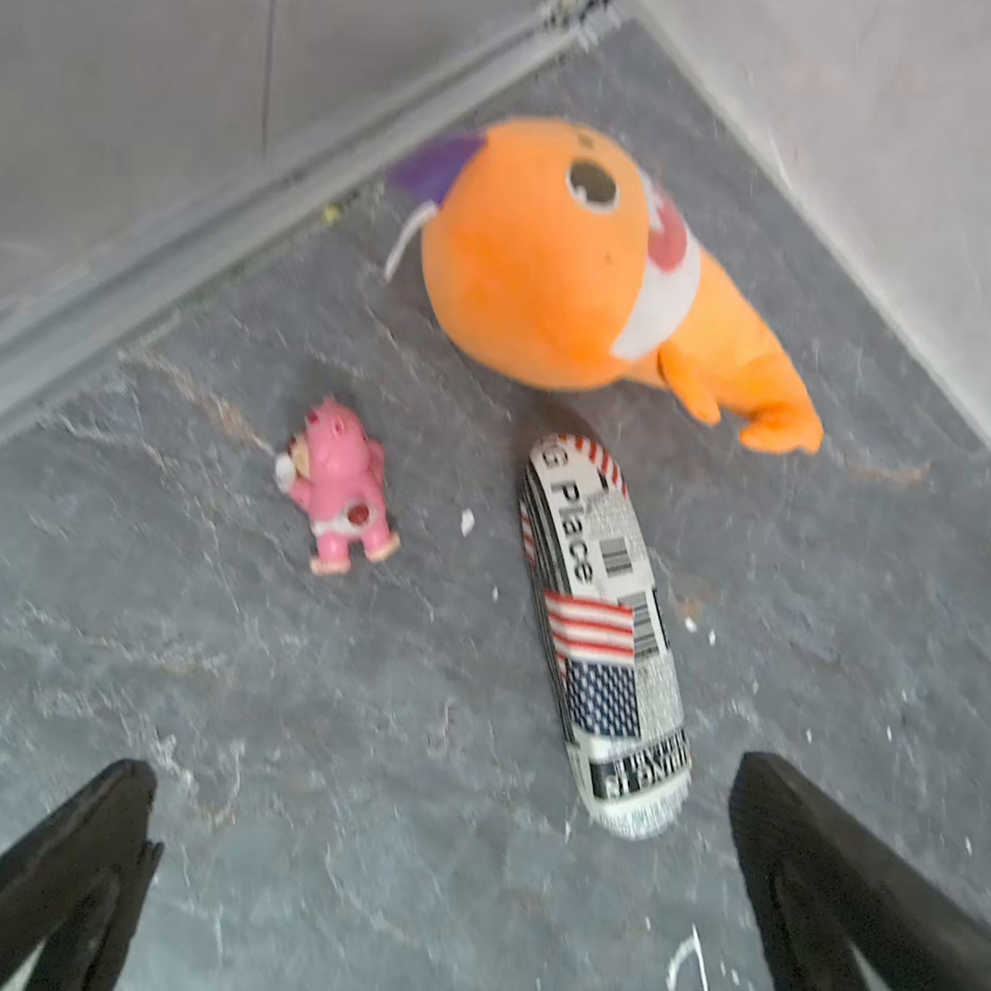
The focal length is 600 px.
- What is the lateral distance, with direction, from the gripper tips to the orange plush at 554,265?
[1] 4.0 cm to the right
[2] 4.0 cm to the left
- [1] 4.0 cm to the right
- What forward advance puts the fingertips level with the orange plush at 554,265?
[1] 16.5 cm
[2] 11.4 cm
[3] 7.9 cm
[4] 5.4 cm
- [1] 16.5 cm
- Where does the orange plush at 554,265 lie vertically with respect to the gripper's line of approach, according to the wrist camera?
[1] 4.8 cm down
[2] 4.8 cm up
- [2] 4.8 cm up
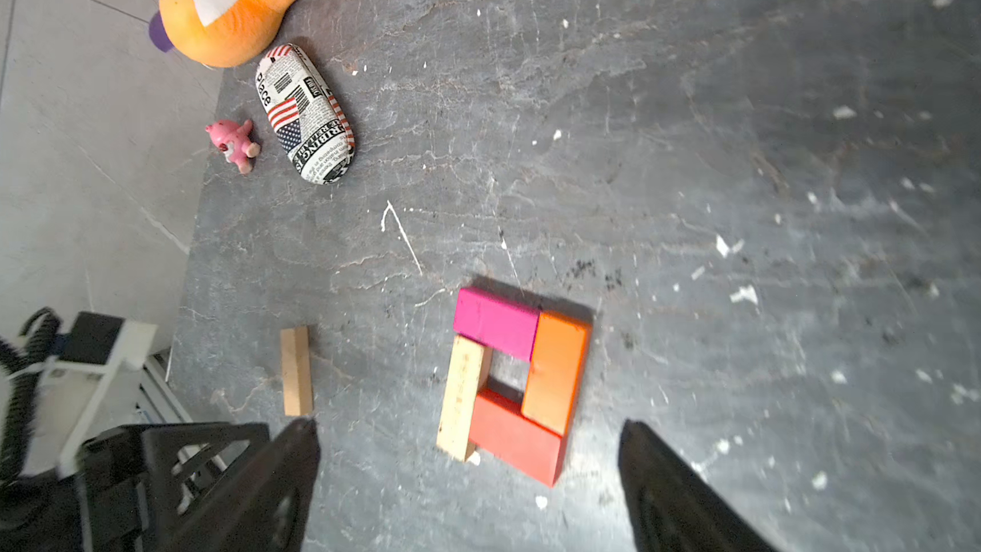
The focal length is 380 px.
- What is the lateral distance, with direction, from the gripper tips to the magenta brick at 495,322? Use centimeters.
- 1.3 cm to the right
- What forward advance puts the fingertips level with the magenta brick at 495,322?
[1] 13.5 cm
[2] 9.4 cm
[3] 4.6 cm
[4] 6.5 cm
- [1] 13.5 cm
